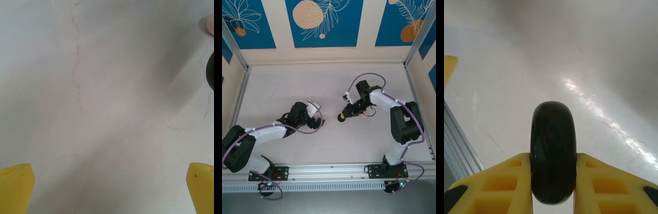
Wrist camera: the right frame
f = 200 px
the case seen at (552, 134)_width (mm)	20
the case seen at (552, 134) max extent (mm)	44
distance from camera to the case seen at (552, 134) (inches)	3
